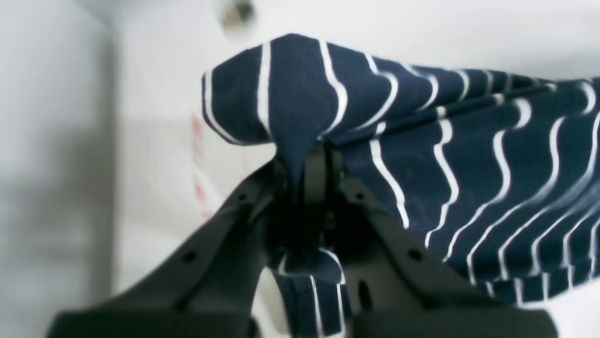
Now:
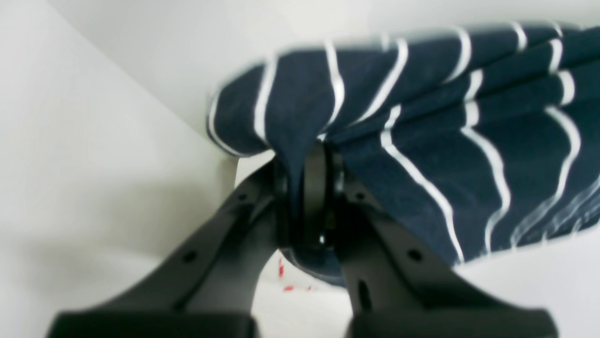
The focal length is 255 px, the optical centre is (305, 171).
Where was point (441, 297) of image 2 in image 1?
on the gripper
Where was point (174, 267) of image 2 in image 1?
on the gripper
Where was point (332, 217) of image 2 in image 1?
on the gripper
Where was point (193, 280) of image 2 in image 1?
on the gripper
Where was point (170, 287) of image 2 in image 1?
on the gripper
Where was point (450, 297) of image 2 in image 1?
on the gripper
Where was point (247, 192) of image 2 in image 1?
on the gripper
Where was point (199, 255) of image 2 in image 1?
on the gripper
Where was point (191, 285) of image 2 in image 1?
on the gripper
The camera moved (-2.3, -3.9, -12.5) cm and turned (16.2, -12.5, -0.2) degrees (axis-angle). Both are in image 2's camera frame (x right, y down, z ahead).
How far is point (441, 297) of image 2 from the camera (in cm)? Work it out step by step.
In image 1: it moves with the camera, so can't triangulate
Depth ≈ 5.2 cm
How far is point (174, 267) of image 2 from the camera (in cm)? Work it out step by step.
In image 1: it moves with the camera, so can't triangulate
Depth ≈ 5.9 cm
